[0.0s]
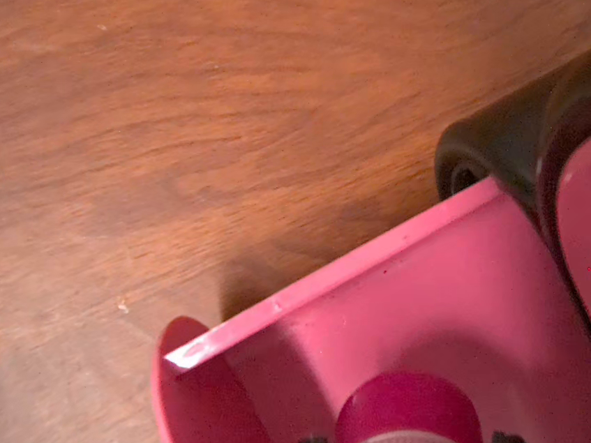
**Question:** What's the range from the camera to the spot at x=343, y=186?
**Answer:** approx. 0.140 m

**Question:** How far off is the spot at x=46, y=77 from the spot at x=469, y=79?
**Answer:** approx. 0.116 m

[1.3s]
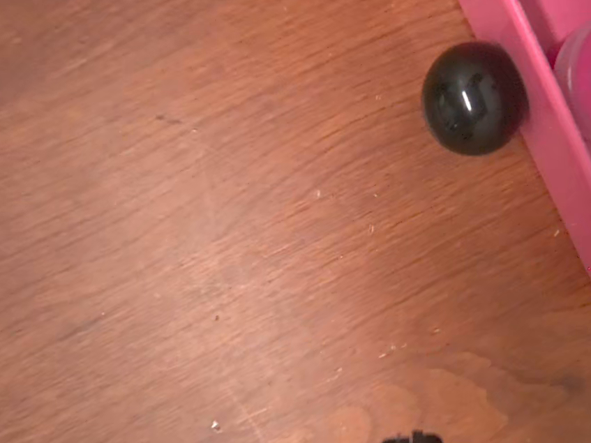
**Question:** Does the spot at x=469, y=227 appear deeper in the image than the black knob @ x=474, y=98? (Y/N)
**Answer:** Y

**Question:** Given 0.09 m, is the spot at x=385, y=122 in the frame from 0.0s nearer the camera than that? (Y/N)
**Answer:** N

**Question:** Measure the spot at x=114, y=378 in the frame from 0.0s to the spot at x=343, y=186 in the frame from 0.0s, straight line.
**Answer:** approx. 0.077 m

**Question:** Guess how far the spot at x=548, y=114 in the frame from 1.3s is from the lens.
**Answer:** approx. 0.108 m

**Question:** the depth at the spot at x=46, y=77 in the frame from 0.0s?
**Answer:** approx. 0.141 m

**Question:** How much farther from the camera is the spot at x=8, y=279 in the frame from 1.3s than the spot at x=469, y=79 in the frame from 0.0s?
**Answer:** 0.045 m

